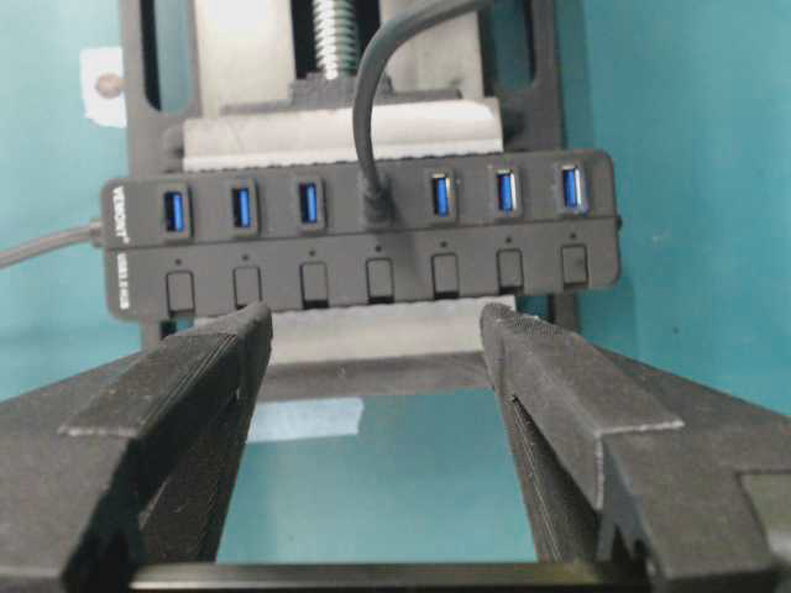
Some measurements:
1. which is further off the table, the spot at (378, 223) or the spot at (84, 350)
spot at (378, 223)
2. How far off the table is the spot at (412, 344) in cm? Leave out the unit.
5.6
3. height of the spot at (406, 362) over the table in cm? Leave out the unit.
5.3
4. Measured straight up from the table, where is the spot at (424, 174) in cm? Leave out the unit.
5.6
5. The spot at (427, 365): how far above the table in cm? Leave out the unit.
5.1
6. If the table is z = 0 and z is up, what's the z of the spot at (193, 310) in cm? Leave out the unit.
5.6
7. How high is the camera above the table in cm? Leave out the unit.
30.7
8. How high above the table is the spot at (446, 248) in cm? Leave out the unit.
5.6
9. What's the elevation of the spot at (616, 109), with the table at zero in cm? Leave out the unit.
0.0
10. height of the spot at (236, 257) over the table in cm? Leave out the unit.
5.7
